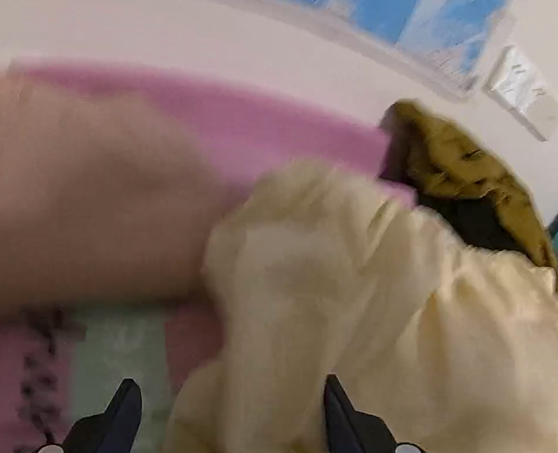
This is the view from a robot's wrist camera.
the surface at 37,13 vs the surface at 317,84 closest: surface at 37,13
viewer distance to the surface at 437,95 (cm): 43.8
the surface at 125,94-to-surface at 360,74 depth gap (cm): 8.8
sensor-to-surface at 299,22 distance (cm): 33.1
